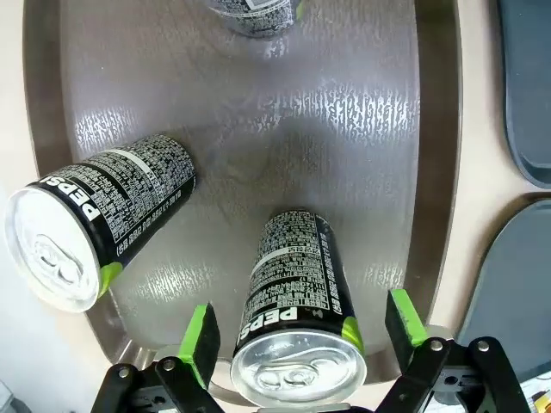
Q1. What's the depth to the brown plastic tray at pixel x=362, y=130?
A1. 184 millimeters or so.

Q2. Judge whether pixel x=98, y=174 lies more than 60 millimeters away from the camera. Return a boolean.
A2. true

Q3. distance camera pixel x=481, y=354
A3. 80 millimeters or so.

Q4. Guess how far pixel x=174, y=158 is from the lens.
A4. Depth: 164 millimeters.

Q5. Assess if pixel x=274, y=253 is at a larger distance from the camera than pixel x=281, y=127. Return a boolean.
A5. false

